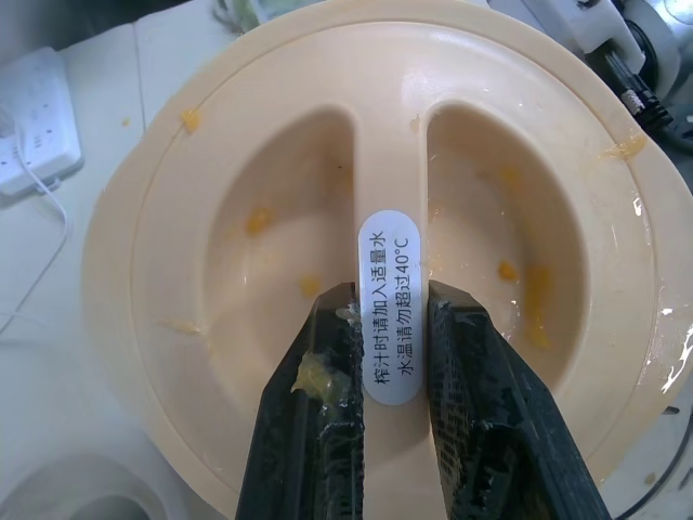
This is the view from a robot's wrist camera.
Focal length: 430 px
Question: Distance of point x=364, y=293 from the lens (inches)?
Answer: roughly 3.5 in

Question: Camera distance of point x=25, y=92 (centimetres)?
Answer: roughly 45.0 cm

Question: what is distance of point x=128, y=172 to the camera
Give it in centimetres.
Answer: roughly 10.6 cm

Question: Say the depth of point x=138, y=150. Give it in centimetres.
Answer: roughly 10.7 cm

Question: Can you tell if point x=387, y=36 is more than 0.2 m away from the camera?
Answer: no

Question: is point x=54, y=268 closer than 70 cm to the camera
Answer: yes

